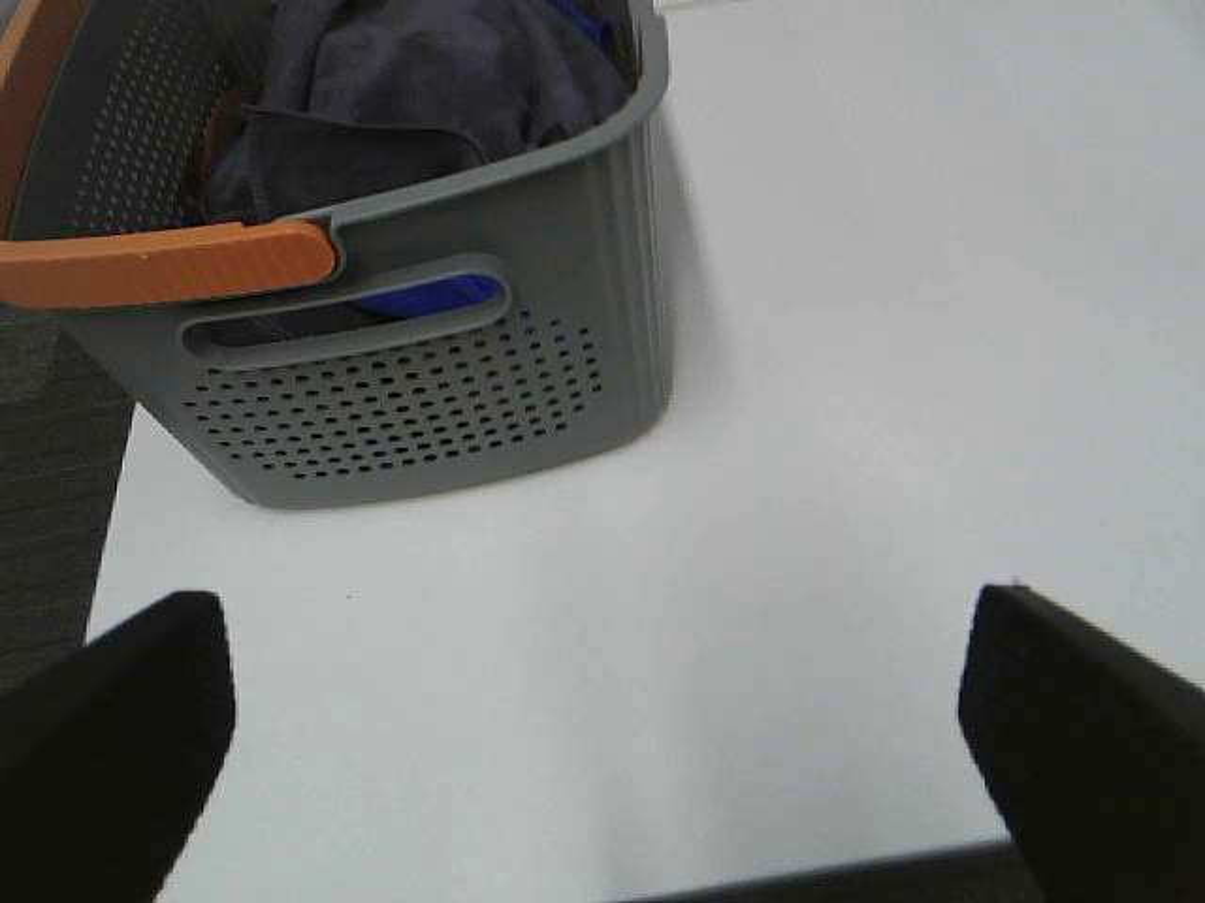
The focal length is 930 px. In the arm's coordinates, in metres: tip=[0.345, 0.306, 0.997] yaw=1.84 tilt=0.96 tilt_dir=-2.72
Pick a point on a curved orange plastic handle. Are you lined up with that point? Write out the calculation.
Curved orange plastic handle: pixel (170, 262)
Spot straight below the gripper: (725, 889)
Offset right in the image ≈ -0.151 m
Offset up in the image ≈ 0.161 m
Image right, in the arm's axes = (cos(yaw), sin(yaw)) = (cos(1.84), sin(1.84)) = (-0.266, 0.964)
Image up, in the arm's axes = (-sin(yaw), cos(yaw)) = (-0.964, -0.266)
Move = offset right × image right + offset up × image up = -0.151 × (-0.266, 0.964) + 0.161 × (-0.964, -0.266) = (-0.115, -0.188) m
New position = tip + move = (0.345, 0.306) + (-0.115, -0.188) = (0.230, 0.118) m
Length of the move = √((-0.115)² + (-0.188)²) = 0.220 m
Lined up (within 0.02 m)? 0.220 ≥ 0.02, so no
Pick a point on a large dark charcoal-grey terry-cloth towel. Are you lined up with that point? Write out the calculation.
Large dark charcoal-grey terry-cloth towel: pixel (424, 85)
Spot straight below the gripper: (725, 889)
Offset right in the image ≈ -0.126 m
Offset up in the image ≈ 0.372 m
Image right, in the arm's axes = (cos(yaw), sin(yaw)) = (cos(1.84), sin(1.84)) = (-0.266, 0.964)
Image up, in the arm's axes = (-sin(yaw), cos(yaw)) = (-0.964, -0.266)
Move = offset right × image right + offset up × image up = -0.126 × (-0.266, 0.964) + 0.372 × (-0.964, -0.266) = (-0.325, -0.220) m
New position = tip + move = (0.345, 0.306) + (-0.325, -0.220) = (0.020, 0.086) m
Length of the move = √((-0.325)² + (-0.220)²) = 0.392 m
Lined up (within 0.02 m)? 0.392 ≥ 0.02, so no
